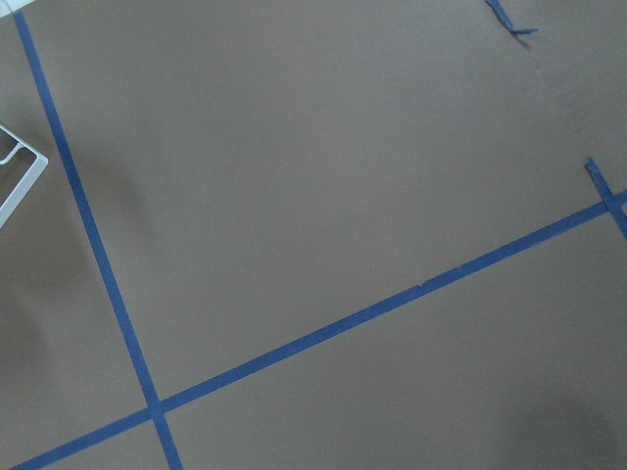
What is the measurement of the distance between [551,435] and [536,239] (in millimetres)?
149

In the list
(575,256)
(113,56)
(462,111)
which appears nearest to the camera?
(575,256)

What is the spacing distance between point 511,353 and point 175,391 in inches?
10.54

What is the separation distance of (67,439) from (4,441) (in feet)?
0.180

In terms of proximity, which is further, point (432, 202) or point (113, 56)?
point (113, 56)

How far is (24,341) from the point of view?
38.5 cm

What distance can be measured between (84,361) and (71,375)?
1.6 centimetres

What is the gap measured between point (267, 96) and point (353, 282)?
180mm

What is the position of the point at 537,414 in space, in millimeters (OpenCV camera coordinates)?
(169, 134, 345)

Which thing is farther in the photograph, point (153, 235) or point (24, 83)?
point (24, 83)

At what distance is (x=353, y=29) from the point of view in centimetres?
40.7

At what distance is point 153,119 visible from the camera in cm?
40.7

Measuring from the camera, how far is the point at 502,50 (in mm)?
393

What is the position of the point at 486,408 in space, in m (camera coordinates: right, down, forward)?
(0.132, 0.131, 0.348)

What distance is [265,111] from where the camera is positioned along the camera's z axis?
0.401 m

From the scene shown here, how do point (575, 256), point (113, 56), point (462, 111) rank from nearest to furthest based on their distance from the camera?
point (575, 256)
point (462, 111)
point (113, 56)

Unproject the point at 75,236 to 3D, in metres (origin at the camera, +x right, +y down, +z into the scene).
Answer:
(-0.207, -0.001, 0.395)

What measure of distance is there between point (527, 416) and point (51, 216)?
1.396ft

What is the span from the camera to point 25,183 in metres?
0.400

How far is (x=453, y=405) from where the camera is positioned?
0.351 meters

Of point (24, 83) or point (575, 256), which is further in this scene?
point (24, 83)

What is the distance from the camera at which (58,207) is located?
0.401 m

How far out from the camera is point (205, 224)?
38.8 centimetres
